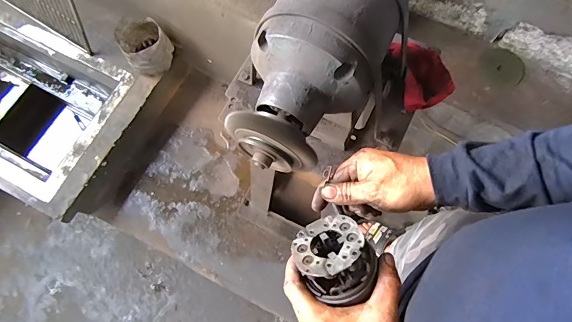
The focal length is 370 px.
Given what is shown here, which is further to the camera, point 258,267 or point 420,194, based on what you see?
point 258,267

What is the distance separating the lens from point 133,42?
4.403ft

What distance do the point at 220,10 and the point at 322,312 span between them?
3.046 ft

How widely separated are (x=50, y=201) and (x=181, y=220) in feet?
1.406

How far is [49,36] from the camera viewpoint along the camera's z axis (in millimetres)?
1446

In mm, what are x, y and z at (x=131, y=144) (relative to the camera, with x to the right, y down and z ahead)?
(-560, -58, 1342)

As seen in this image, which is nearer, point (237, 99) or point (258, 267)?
point (237, 99)

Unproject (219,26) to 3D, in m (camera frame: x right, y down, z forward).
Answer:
(-0.203, -0.407, 1.113)

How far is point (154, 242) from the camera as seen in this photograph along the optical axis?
4.334 ft

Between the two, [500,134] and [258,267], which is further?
[258,267]

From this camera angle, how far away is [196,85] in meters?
1.505

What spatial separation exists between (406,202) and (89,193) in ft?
3.951

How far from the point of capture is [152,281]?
2.017m

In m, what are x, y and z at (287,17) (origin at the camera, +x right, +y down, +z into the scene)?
(0.001, -0.163, 0.418)

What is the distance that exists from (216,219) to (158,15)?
0.739m

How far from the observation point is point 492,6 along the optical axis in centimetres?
82.7

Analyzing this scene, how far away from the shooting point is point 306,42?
403mm

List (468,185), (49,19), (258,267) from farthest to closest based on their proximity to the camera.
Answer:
(49,19)
(258,267)
(468,185)

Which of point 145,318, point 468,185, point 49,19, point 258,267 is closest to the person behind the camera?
point 468,185

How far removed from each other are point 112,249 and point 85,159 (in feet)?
3.183

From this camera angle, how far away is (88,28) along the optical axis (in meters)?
1.438

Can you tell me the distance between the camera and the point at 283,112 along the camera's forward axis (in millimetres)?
433

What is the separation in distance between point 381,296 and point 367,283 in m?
0.017
